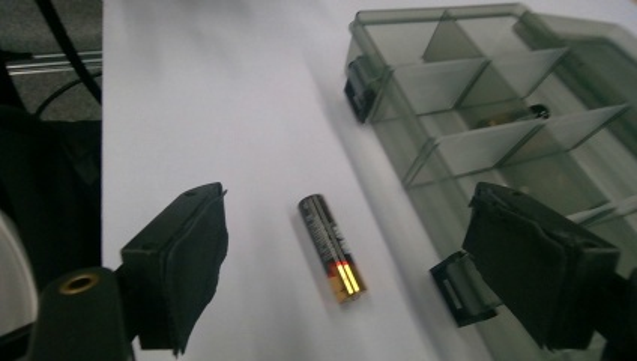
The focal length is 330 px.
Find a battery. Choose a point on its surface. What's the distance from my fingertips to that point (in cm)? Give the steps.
Where the fingertips would meet: pixel (343, 199), depth: about 11.2 cm
Battery: pixel (331, 248), depth: about 14.2 cm
Ahead = object depth - fingertip depth = 14.2 - 11.2 = 3.0 cm
Right of the fingertips: about -0.3 cm
Down from the fingertips: about 2.3 cm
Distance = sqrt(ahead^2 + right^2 + down^2) = sqrt(3.0^2 + (-0.3)^2 + 2.3^2) = 3.8 cm
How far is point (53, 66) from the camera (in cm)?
103.6
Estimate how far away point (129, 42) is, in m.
0.212
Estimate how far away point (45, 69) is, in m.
1.030
